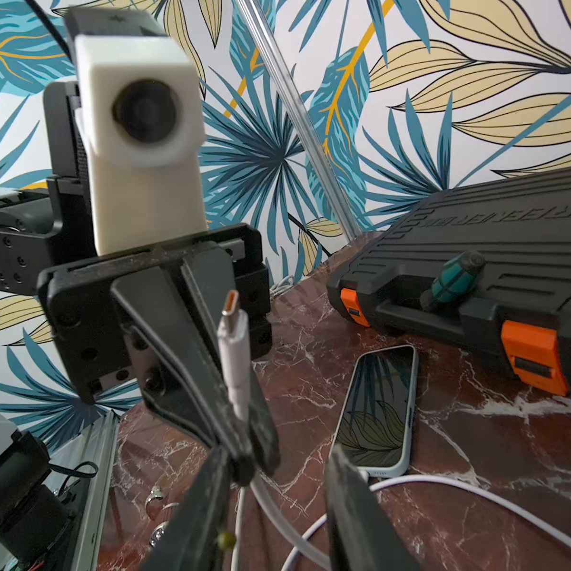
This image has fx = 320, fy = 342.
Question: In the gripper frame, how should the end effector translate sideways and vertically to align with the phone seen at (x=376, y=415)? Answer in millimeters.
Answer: Right by 100 millimeters and down by 168 millimeters

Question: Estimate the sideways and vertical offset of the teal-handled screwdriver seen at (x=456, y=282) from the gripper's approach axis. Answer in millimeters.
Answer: Right by 156 millimeters and down by 39 millimeters

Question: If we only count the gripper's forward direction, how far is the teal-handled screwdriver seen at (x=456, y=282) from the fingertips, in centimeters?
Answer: 19.0 centimeters

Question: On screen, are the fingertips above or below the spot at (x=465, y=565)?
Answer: Above

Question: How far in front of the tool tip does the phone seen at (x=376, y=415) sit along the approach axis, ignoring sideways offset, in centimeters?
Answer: 17.1 centimeters

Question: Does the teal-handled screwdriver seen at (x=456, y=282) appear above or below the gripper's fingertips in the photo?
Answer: Above

